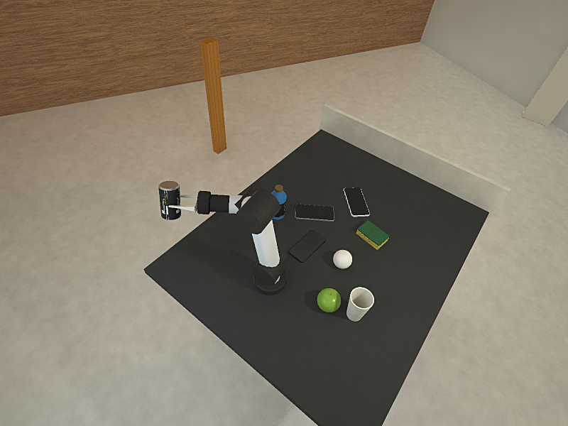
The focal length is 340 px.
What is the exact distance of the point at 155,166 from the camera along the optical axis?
103.08 inches

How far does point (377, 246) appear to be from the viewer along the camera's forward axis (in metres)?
1.269

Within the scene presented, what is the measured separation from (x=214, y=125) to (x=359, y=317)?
1.937 m

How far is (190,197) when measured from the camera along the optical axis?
1196 millimetres

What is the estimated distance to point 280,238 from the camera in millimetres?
1289

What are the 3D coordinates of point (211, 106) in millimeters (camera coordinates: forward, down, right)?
(2434, -758, -515)

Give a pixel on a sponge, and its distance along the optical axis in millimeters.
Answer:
[372, 234], 1290 millimeters

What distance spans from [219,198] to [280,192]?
0.228 metres

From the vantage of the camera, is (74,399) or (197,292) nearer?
(197,292)

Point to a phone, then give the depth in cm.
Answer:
[314, 212], 137.5 cm

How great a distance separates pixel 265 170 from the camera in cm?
266.8

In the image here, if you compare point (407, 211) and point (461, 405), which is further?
point (461, 405)

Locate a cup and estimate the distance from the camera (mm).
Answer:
[361, 301], 1090 mm

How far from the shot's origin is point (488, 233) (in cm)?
238.0

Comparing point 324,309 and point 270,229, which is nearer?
point 270,229

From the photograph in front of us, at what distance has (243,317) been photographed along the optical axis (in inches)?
42.47

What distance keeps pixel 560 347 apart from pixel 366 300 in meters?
1.571

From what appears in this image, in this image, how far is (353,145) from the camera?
1.688 m

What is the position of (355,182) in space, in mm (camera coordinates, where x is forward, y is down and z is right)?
(1515, -134, 317)

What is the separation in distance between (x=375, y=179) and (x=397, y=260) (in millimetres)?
431
